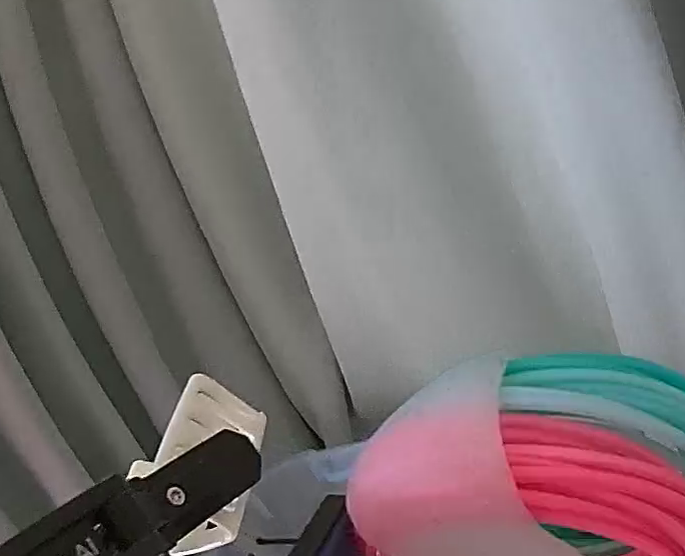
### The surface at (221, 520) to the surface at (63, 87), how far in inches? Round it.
20 inches.

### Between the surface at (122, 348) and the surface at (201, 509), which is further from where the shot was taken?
The surface at (122, 348).

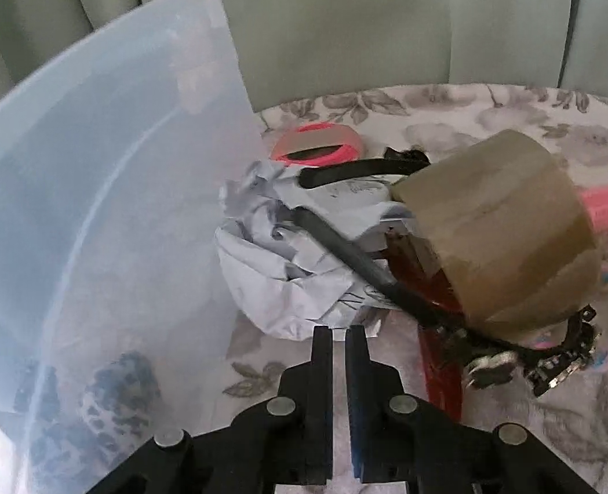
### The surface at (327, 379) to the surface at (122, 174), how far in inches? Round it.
4 inches.

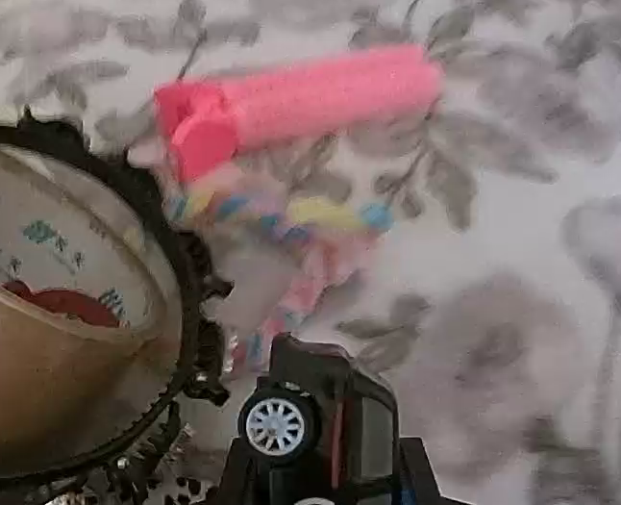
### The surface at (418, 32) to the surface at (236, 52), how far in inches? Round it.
4 inches.

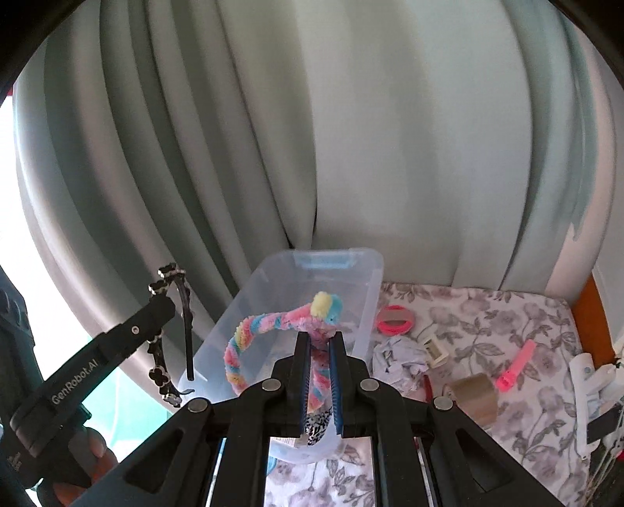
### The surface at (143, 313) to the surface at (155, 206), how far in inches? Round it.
8 inches.

